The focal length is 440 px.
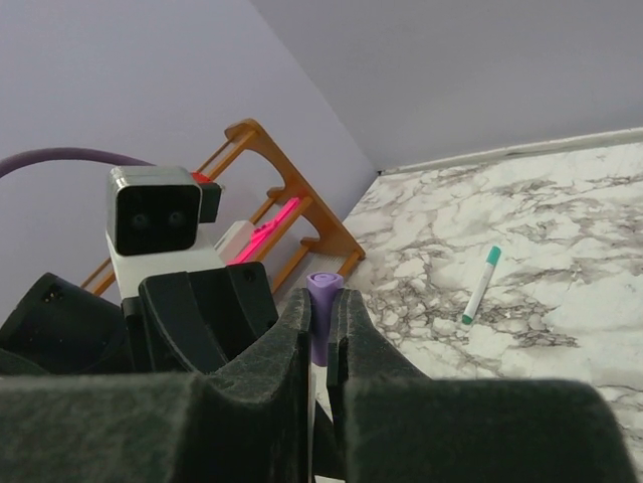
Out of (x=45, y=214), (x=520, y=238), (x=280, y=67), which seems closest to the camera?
(x=520, y=238)

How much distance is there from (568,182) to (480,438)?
0.659 meters

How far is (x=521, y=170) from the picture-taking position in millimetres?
672

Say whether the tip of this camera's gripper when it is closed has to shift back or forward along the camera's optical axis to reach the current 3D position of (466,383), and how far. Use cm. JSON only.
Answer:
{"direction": "back", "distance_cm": 11.6}

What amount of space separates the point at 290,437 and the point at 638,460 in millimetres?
390

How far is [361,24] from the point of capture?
750 millimetres

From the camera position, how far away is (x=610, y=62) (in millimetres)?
548

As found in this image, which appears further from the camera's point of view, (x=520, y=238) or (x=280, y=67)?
(x=280, y=67)

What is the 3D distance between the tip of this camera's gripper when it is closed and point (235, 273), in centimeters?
9.2

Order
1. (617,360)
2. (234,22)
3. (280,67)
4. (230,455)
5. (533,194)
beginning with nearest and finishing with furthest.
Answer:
1. (230,455)
2. (617,360)
3. (533,194)
4. (234,22)
5. (280,67)

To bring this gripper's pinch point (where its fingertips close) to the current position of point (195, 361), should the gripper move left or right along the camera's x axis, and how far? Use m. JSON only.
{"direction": "left", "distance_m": 0.056}

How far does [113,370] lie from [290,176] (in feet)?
1.562

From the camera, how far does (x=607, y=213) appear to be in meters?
0.506

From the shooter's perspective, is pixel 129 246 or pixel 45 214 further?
pixel 45 214

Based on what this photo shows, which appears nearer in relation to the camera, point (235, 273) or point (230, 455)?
point (230, 455)

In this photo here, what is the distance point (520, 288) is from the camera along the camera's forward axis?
51.0 cm

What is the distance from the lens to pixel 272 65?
2.915 feet

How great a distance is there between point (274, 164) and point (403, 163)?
0.372 meters

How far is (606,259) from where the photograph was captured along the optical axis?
46.4 cm

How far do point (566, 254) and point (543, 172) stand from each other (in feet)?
0.606

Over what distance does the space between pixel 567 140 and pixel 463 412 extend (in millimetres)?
743

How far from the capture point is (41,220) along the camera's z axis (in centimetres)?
67.7

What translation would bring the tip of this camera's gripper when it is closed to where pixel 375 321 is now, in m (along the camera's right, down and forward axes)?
(0.077, 0.098, 0.489)

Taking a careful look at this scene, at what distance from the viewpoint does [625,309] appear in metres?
0.410

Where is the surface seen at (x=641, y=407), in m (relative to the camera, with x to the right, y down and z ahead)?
(0.269, 0.139, 0.344)

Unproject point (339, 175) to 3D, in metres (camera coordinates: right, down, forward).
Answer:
(0.041, -0.148, 0.981)

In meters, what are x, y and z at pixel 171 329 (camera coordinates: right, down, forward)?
(-0.065, 0.038, 0.194)
